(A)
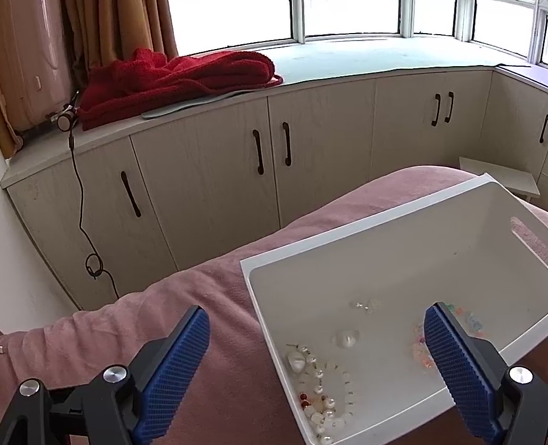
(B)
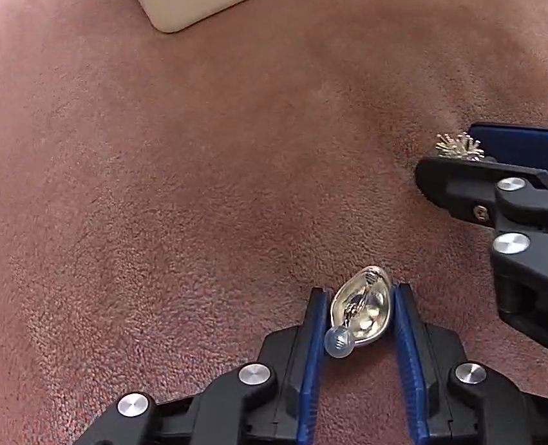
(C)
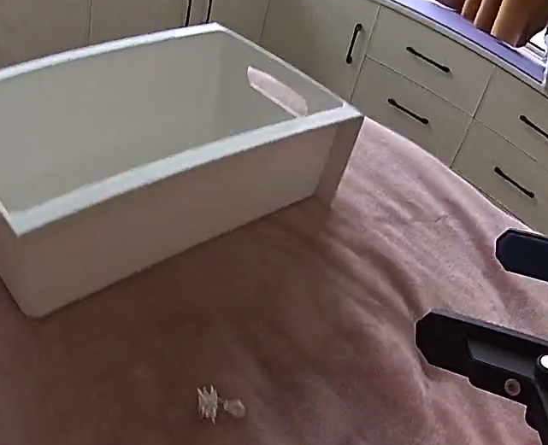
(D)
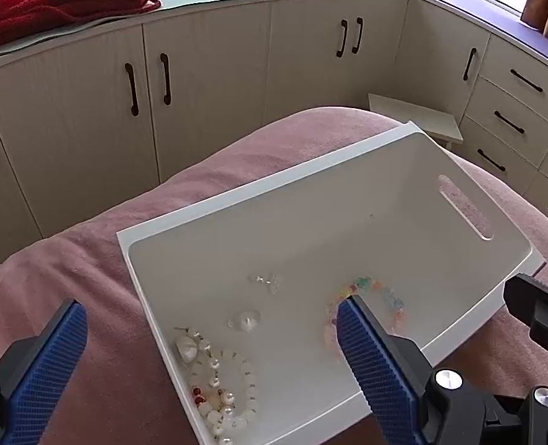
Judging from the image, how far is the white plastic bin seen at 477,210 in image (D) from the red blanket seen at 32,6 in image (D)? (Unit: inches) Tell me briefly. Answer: approx 31.8 inches
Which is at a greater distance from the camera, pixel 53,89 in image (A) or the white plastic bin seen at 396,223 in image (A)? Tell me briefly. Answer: My answer is pixel 53,89 in image (A).
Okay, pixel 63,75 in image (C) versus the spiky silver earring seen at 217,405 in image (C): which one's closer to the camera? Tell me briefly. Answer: It looks like the spiky silver earring seen at 217,405 in image (C) is nearer.
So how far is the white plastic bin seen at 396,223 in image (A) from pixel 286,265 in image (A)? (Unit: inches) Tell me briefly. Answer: Estimated: 4.4 inches.
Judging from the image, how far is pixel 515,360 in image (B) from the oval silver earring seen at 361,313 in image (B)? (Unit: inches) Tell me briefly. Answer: 2.1 inches or so.
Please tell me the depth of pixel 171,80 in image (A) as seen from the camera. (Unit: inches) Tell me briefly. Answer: Maybe 29.0 inches.
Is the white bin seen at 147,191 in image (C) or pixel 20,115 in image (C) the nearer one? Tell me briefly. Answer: The white bin seen at 147,191 in image (C) is closer.
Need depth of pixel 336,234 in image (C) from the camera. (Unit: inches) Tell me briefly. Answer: 17.8 inches, roughly.
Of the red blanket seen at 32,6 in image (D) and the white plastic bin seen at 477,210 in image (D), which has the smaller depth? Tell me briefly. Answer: The white plastic bin is the nearer one.
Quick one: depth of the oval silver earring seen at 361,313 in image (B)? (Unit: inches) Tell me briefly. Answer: Around 4.3 inches.
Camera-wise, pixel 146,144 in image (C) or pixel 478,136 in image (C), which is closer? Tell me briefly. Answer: Pixel 146,144 in image (C) sits closer.
